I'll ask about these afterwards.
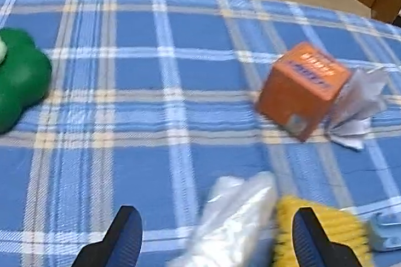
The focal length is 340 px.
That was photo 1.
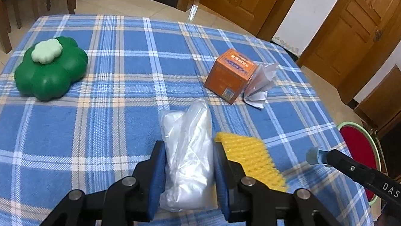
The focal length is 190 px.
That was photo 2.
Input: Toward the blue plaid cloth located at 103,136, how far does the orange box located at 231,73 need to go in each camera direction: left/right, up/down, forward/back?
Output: Left: 127 millimeters, down: 64 millimeters, back: 53 millimeters.
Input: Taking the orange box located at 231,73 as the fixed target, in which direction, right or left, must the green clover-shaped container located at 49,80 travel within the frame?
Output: Right.
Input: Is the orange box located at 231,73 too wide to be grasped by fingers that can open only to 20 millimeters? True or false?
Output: True.
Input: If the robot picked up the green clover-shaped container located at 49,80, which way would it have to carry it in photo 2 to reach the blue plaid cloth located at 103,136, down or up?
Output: Down.
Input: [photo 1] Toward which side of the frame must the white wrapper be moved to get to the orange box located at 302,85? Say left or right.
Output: Right.
